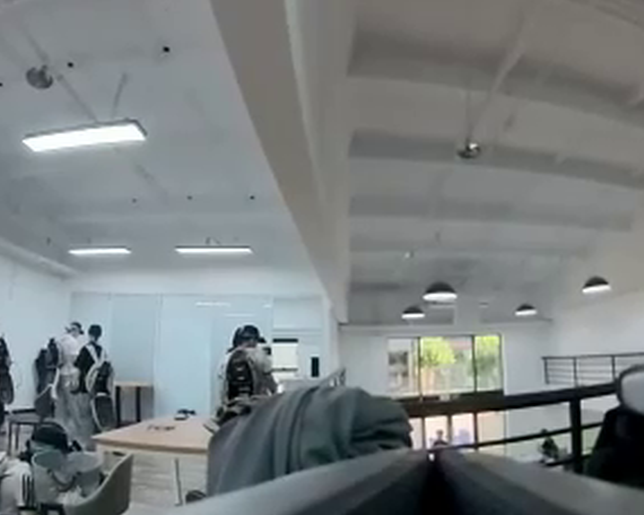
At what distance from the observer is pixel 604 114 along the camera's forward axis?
254.0cm

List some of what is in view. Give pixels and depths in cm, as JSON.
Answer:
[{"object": "garment", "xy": [303, 434], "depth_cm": 35.1}]

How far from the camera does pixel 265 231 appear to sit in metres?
6.467

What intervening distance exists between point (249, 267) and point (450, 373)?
4.133m

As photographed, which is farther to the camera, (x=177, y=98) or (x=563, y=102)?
(x=177, y=98)

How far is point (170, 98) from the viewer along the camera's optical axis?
340.5 cm

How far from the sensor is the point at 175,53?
9.271 feet

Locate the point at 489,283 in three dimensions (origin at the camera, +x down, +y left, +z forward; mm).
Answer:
(486, -3172, 5985)

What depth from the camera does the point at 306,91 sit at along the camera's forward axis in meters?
1.368

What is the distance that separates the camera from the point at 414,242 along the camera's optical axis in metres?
5.877

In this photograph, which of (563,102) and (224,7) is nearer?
(224,7)

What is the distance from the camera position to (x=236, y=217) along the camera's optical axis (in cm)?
602.3

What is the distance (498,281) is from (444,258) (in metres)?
1.231

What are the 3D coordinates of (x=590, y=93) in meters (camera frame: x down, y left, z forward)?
(-1.742, -2.546, 2.544)

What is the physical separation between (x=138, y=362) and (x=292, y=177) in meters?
5.738

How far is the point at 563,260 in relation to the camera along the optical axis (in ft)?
18.290

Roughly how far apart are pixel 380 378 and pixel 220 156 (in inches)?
182.21
